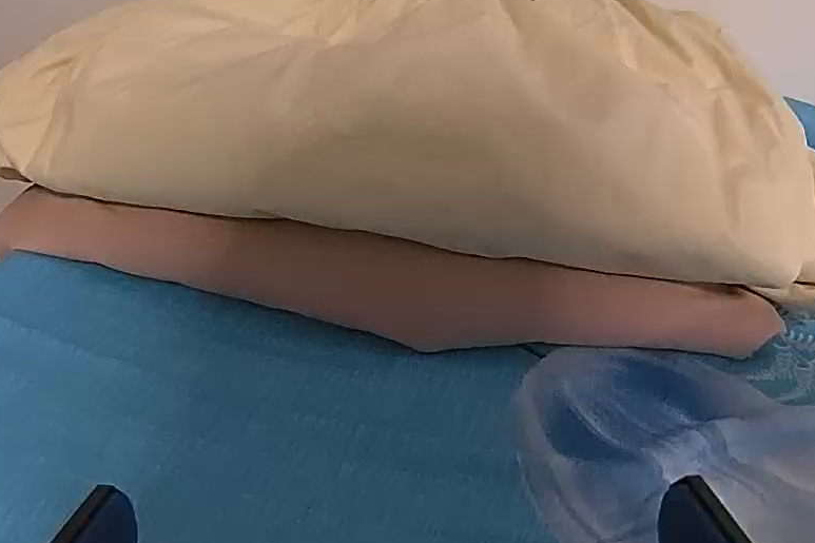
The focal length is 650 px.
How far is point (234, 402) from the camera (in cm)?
23.1
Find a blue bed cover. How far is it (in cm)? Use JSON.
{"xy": [288, 528], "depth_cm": 19.1}
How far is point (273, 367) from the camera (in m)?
0.245
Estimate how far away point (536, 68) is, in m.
0.243
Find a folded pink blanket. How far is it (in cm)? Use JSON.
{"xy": [392, 290], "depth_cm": 24.8}
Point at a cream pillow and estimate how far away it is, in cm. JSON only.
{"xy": [414, 128], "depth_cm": 23.8}
